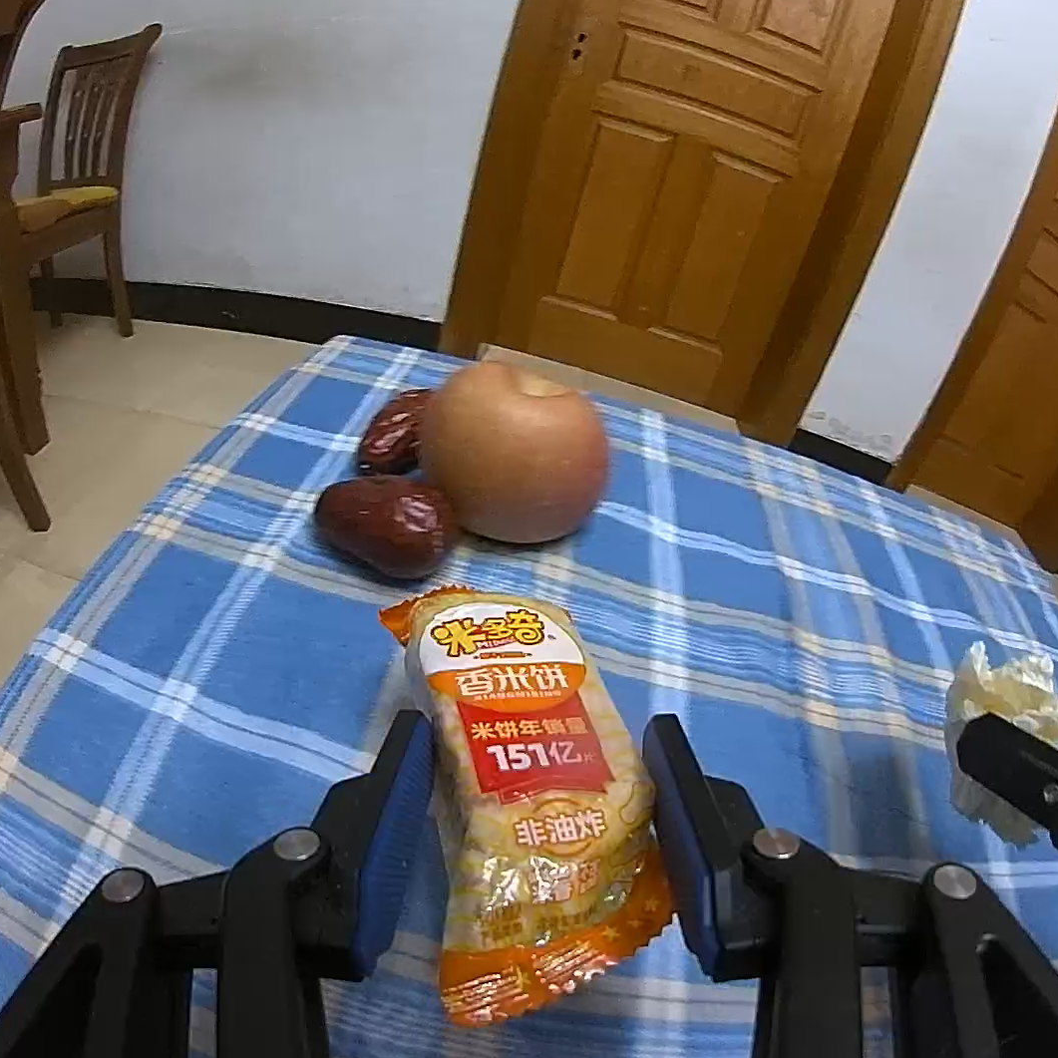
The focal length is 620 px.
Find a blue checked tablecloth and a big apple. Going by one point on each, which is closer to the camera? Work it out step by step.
Blue checked tablecloth: pixel (803, 610), depth ≈ 25.7 cm
Big apple: pixel (516, 453), depth ≈ 20.9 cm
Comparison: 20.9 < 25.7
Closer to the camera: big apple
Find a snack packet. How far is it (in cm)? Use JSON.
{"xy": [530, 805], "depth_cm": 9.8}
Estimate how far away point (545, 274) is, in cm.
157.3
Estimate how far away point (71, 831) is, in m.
0.118
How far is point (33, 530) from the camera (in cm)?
84.4
